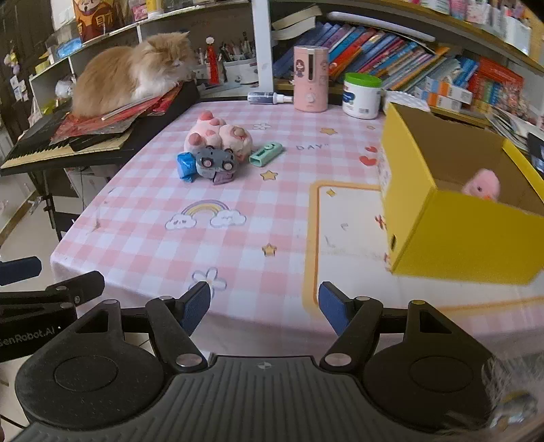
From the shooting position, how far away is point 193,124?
0.556 metres

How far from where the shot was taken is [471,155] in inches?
11.99

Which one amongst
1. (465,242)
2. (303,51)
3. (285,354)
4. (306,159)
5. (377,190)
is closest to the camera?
(465,242)

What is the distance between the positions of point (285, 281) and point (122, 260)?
0.657 ft

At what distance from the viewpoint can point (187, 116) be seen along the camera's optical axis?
603 mm

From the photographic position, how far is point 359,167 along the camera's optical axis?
0.390 metres

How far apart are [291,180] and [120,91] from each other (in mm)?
542

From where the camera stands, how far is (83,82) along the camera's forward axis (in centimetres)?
50.0

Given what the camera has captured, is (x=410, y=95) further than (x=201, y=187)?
Yes

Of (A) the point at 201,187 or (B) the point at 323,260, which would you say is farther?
(A) the point at 201,187

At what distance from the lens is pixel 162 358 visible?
57mm

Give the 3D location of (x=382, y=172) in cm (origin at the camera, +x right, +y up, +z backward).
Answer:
(17.7, 7.8, -34.0)

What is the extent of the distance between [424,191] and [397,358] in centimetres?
17.5

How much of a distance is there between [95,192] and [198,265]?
1.243 meters

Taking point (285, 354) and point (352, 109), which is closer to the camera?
point (285, 354)

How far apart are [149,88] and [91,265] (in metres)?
0.496

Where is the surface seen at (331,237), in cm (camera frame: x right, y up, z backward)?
(8.1, -1.3, -29.1)

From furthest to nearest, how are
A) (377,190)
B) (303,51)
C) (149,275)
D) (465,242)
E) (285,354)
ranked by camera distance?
(303,51) > (377,190) > (149,275) > (285,354) > (465,242)

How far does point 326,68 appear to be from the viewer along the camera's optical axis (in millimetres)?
496

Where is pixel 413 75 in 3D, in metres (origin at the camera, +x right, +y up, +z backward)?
(0.438, 0.437, -0.545)

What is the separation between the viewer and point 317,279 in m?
0.253

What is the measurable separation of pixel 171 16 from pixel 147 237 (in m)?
0.784

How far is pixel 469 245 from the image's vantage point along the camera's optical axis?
18.8cm
